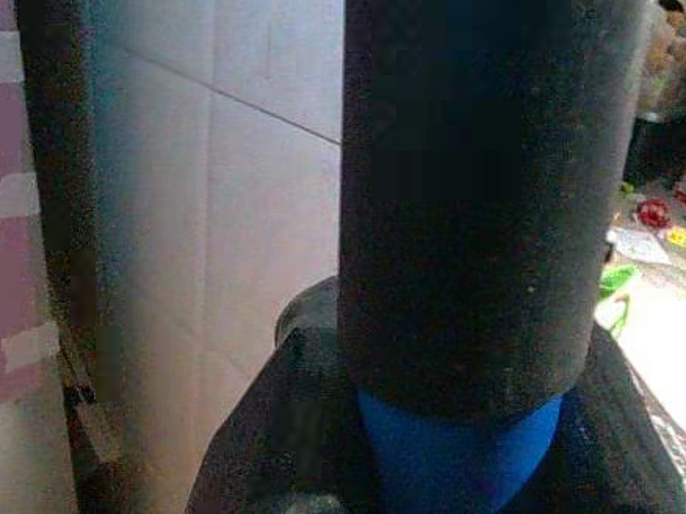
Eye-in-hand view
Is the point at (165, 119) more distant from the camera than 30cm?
yep
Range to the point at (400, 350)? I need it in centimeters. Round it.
6cm
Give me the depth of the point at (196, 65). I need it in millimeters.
447mm
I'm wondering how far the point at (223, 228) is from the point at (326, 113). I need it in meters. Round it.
0.15m
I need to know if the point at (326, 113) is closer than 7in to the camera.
nope
